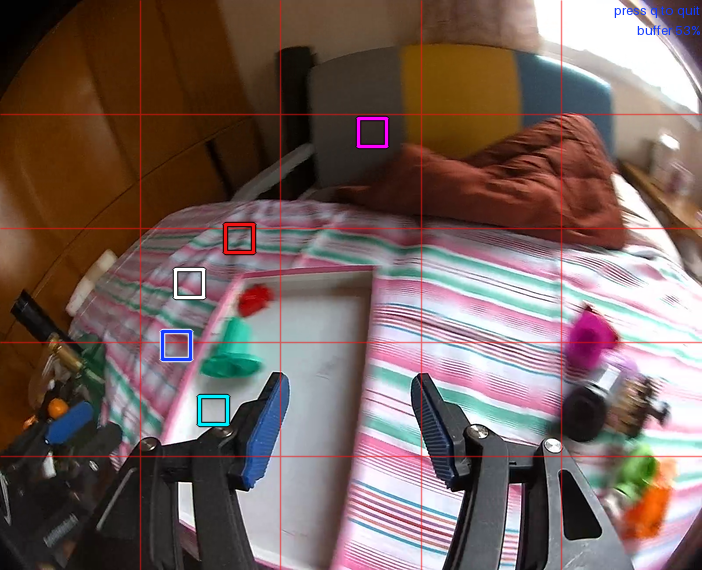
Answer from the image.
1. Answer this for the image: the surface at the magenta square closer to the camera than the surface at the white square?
nope
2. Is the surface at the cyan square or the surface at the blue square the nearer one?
surface at the cyan square
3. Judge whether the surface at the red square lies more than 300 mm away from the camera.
yep
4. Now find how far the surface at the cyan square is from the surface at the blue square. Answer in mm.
137
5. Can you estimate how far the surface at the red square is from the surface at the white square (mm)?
124
